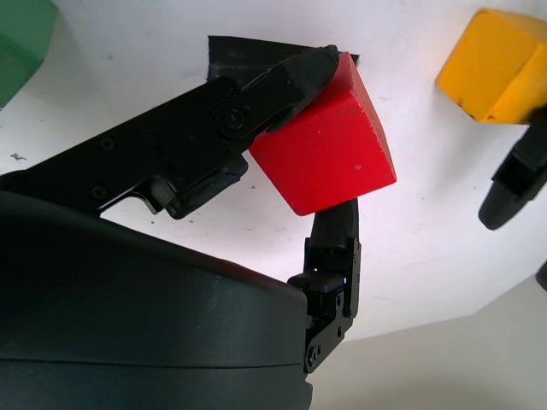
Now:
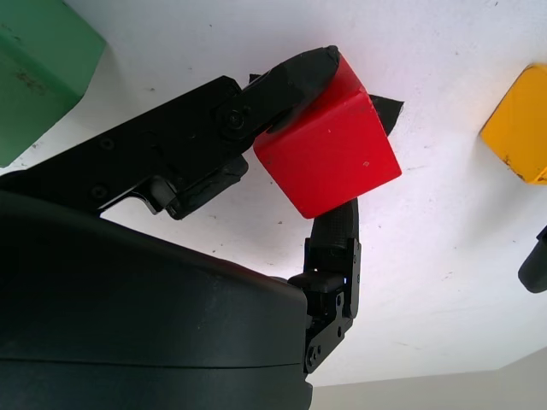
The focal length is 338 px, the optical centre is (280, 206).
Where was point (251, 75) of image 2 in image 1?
[210, 37]
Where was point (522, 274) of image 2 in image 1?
[482, 215]
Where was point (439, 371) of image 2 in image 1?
[419, 322]
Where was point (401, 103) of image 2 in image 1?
[356, 57]
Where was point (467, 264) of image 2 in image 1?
[435, 213]
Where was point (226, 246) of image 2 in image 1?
[204, 218]
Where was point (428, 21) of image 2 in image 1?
out of view
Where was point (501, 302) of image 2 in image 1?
[469, 248]
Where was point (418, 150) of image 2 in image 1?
[379, 103]
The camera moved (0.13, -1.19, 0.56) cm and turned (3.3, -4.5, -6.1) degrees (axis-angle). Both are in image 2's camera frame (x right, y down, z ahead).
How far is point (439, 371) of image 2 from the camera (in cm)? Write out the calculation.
In image 1: (419, 322)
Lens distortion: small
Corrected for the turn = (419, 322) rotated by (-3.3, 4.5, 6.1) degrees = (440, 365)
Parallax in y = 365 - 371 = -6 px, too small to triangulate
Estimated depth: about 71.0 cm
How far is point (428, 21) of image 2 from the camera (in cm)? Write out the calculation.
In image 1: out of view, so can't triangulate
Estimated depth: about 15.0 cm
